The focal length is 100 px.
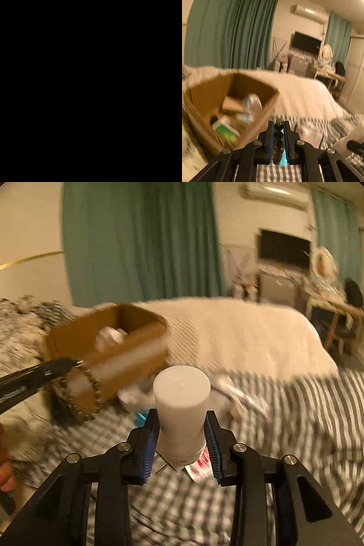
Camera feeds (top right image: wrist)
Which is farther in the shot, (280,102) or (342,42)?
(342,42)

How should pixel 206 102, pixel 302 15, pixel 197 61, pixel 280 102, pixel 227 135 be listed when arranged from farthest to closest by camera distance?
1. pixel 302 15
2. pixel 197 61
3. pixel 280 102
4. pixel 206 102
5. pixel 227 135

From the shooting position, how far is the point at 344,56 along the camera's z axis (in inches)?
87.45

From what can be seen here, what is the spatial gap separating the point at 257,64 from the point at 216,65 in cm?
103.1

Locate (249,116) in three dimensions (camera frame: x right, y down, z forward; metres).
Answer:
(-0.061, 0.065, 0.245)

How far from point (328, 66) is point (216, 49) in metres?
2.59

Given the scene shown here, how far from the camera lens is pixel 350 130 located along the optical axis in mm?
292

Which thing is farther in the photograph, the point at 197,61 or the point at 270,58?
the point at 270,58

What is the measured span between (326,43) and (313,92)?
2.28 m

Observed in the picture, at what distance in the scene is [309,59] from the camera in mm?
2339

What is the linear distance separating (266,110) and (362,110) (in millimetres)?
2428

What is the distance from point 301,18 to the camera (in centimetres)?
191.0

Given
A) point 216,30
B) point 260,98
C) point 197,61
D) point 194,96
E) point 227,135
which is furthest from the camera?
point 216,30

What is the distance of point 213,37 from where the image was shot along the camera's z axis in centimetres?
122.6

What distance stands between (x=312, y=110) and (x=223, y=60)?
208.4 cm

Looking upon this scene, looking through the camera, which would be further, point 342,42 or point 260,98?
point 342,42

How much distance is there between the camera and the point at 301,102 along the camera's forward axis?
524 millimetres

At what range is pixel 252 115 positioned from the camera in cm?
24.7

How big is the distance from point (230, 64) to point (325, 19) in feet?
8.76

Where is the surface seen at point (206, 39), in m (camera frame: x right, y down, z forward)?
(-0.962, -0.763, 1.054)

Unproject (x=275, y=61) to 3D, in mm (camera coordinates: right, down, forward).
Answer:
(53, -615, 2006)

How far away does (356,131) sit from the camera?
11.3 cm

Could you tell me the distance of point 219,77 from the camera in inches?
13.48
